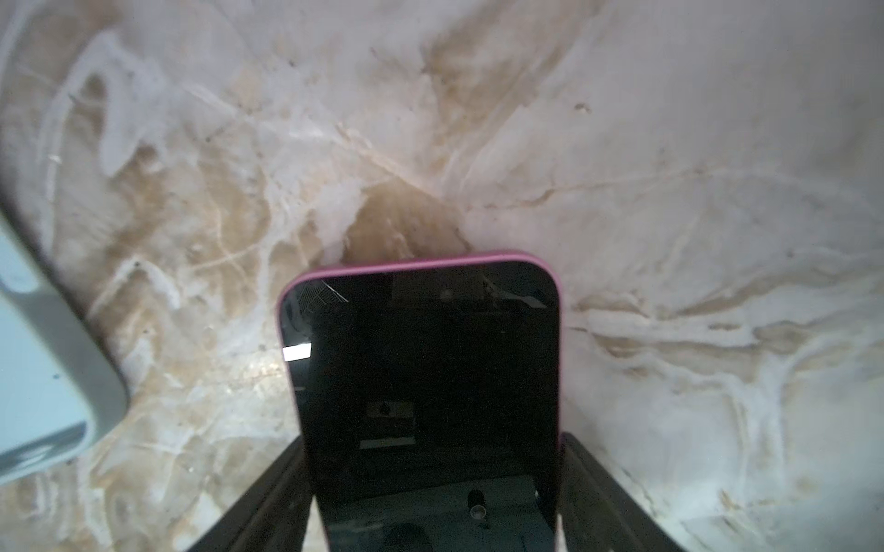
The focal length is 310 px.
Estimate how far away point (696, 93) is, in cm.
7.5
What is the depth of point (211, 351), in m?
0.089
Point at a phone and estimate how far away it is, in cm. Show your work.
Position in the image: (421, 346)
Edge pixels: (295, 402), (558, 402)
Size in the image = 558 - 295 = 263 px
Real size ~ 7.0 cm
Distance from the camera = focal length * real size / size in the image = 310 * 7.0 / 263 = 8.3 cm
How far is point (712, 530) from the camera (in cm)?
10.5
